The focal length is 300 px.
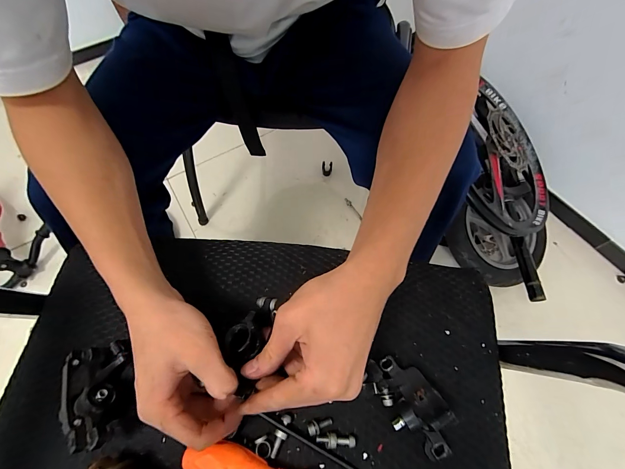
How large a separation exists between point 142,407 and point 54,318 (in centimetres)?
18.1

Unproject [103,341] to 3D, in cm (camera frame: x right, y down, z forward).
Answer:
(-20.6, 10.6, 29.6)

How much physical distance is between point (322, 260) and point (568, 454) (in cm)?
74.5

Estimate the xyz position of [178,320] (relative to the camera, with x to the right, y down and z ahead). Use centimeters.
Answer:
(-10.0, 6.4, 22.4)

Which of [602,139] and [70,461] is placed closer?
[70,461]

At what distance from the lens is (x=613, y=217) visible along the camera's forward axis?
2.452 feet

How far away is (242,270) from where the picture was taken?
0.327 m

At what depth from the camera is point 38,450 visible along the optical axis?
0.260 meters

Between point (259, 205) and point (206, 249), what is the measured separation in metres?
0.581

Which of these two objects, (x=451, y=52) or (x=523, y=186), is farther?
(x=523, y=186)

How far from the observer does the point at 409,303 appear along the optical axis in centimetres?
30.7

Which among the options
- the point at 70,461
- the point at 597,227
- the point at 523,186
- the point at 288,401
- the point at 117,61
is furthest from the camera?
the point at 597,227

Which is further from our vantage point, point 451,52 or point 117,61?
point 117,61

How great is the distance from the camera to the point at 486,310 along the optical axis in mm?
308

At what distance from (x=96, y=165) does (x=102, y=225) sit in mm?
64

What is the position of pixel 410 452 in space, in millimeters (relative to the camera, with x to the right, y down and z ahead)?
(81, 180, 248)

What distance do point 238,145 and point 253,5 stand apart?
0.766m

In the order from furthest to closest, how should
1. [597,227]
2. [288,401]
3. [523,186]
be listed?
[597,227] > [523,186] > [288,401]

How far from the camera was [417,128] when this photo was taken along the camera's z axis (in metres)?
0.256

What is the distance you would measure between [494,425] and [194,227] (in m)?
0.821

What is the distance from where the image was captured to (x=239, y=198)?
92.7cm

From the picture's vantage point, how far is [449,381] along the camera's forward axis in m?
0.270

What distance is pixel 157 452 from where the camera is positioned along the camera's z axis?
26.3 cm
